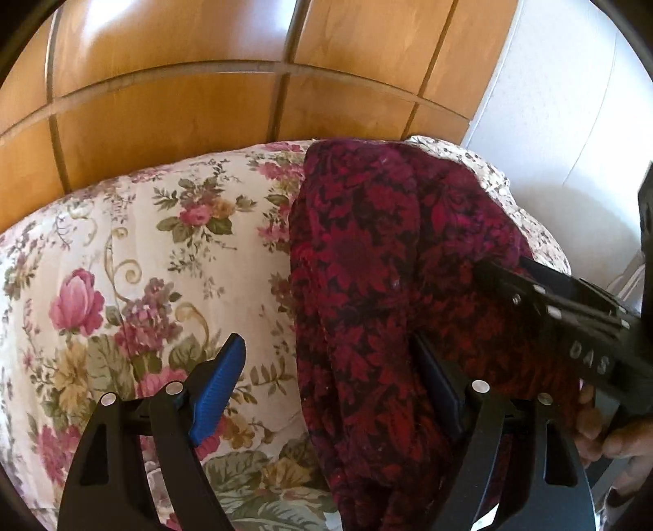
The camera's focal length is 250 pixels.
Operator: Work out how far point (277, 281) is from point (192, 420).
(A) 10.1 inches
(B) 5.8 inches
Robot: B
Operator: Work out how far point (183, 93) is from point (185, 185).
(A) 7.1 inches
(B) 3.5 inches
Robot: A
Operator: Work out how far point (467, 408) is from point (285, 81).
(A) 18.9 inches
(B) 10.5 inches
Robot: A
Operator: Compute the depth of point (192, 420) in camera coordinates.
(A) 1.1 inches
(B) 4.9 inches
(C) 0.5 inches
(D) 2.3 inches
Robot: D
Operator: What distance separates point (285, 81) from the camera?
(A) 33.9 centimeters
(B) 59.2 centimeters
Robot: A
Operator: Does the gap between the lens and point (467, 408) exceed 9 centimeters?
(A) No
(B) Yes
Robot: A
